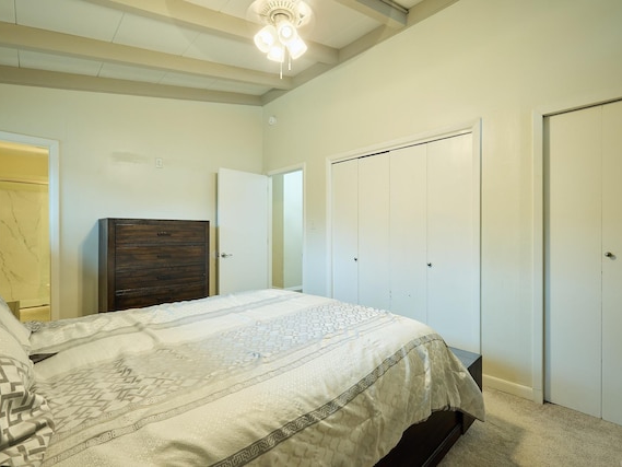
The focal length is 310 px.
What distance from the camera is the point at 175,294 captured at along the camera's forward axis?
3.22 meters

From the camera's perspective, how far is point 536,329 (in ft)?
7.13

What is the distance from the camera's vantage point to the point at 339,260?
348cm

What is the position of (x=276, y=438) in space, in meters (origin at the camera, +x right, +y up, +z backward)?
(-0.09, -0.55, -0.83)

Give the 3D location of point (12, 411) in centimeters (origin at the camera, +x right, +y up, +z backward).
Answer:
(-65, -39, -66)

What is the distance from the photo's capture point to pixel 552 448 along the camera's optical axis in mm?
1691

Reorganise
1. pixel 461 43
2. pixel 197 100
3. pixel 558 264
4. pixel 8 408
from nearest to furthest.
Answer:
1. pixel 8 408
2. pixel 558 264
3. pixel 461 43
4. pixel 197 100

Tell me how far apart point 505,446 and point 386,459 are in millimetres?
934

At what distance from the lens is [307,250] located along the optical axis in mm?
3824

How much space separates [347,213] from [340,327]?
200 cm

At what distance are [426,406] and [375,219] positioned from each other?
6.63 feet

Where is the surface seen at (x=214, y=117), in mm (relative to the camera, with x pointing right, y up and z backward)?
(-1260, 1514, -4030)

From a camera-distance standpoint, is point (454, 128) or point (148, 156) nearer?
point (454, 128)

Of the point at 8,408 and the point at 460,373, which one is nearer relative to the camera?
the point at 8,408

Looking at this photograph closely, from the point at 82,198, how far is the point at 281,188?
9.83 ft

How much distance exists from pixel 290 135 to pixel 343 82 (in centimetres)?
97

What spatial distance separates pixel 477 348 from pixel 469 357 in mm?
685

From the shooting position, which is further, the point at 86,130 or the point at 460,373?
the point at 86,130

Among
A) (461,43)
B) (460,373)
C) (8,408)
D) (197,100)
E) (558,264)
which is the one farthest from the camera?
(197,100)

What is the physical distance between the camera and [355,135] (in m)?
3.30

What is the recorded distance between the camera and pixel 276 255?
5528 millimetres

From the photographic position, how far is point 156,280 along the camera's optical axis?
310 centimetres

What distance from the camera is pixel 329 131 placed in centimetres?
357
